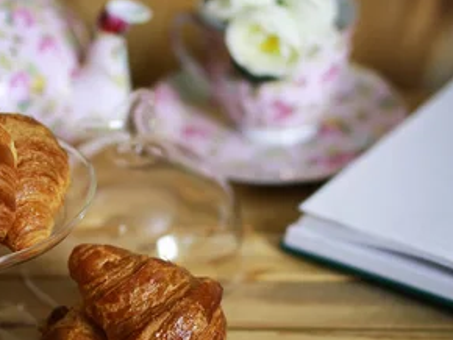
- What gripper opening do I need for the floral teacup near (269, 92)? Measure in millimetres.
= 96
- Work out how long the floral saucer near (278, 162) is. Measure in millimetres.
= 153
- Camera-to-floral saucer near (278, 162) range? Measure in millimetres.
= 964
